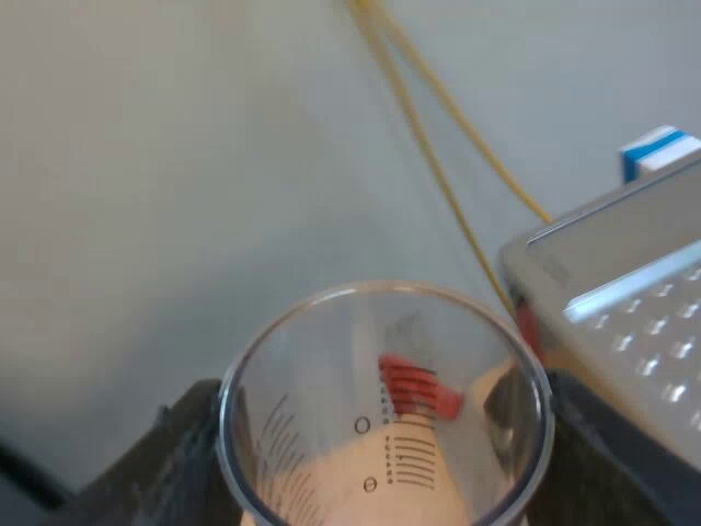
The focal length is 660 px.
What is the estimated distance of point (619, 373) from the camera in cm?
29.9

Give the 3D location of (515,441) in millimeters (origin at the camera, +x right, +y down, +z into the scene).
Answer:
(27, 28, 114)

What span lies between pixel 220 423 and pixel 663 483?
59mm

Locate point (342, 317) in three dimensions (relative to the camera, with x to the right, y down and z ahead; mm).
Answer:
(-4, 8, 139)

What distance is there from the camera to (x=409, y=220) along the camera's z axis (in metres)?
1.122

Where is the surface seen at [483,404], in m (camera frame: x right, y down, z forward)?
(0.025, 0.025, 0.133)

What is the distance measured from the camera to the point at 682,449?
26.2cm

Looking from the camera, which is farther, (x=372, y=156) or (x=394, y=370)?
(x=372, y=156)

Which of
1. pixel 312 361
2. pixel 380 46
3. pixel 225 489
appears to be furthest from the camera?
pixel 380 46

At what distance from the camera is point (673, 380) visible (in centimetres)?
28.9

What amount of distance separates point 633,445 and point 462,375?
0.050m

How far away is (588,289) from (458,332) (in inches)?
8.86

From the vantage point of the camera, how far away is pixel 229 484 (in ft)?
0.312

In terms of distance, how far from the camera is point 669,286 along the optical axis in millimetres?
327

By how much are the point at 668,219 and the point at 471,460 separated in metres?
0.265

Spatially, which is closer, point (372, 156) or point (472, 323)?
point (472, 323)

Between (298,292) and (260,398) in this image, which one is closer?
(260,398)

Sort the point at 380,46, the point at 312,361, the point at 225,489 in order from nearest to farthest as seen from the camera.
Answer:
the point at 225,489 < the point at 312,361 < the point at 380,46

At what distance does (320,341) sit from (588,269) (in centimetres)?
24.5

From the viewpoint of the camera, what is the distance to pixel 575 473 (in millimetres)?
91

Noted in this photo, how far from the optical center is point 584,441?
0.090 meters

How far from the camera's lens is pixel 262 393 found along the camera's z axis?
0.426 feet
